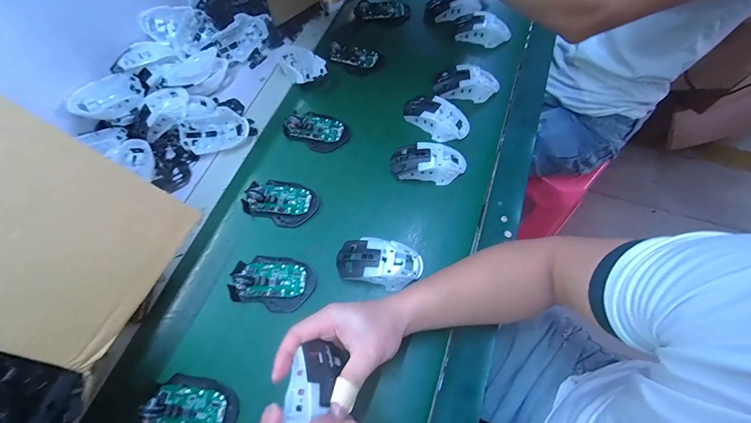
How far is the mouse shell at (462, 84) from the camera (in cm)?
58.4
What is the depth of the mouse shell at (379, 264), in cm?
45.9
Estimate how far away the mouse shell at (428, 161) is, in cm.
52.7
